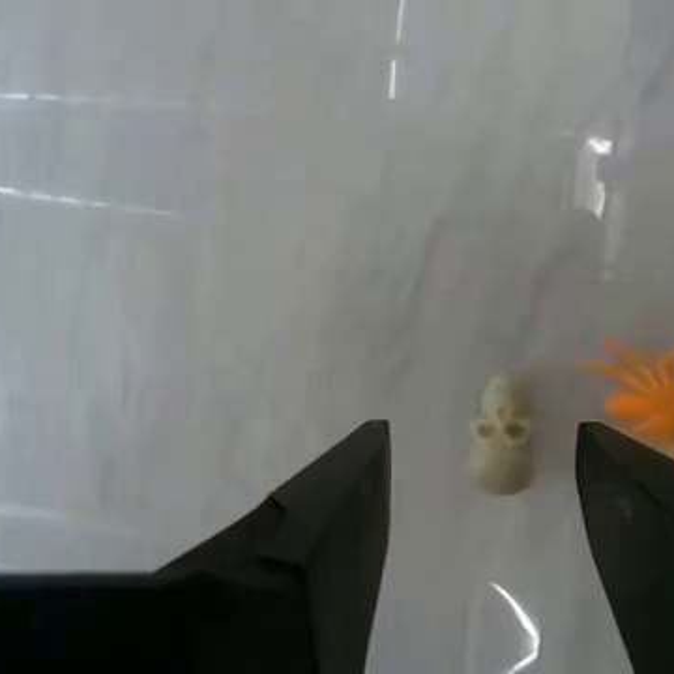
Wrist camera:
In reality, the small white trinket at 502,429 is 1.3 centimetres wide.
Judging from the image, the small white trinket at 502,429 is about 2.5 centimetres long.
Taking depth into account, the orange spider at 652,401 and the small white trinket at 502,429 are 3.3 centimetres apart.
From the viewpoint of this photo, the orange spider at 652,401 is 13.1 centimetres away.
The z-distance from the camera to the small white trinket at 502,429 is 13.2 centimetres.
